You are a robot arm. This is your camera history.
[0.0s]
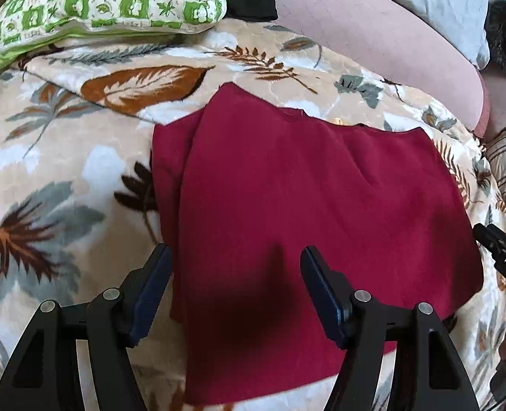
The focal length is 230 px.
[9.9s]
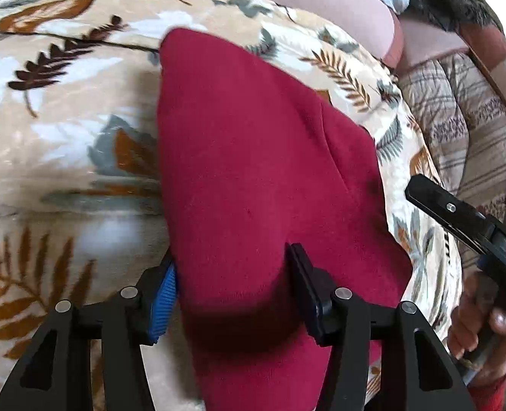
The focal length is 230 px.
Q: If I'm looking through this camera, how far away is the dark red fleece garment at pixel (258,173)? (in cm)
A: 12.2 cm
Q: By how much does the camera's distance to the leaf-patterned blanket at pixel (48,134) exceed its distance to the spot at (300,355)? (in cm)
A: 2.1 cm
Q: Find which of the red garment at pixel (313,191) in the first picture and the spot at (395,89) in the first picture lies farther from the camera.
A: The spot at (395,89) in the first picture
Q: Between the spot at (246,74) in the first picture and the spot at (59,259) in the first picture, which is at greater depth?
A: The spot at (246,74) in the first picture
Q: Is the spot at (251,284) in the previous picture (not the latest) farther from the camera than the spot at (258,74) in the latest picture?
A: No
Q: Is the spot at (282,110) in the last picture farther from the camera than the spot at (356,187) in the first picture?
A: No
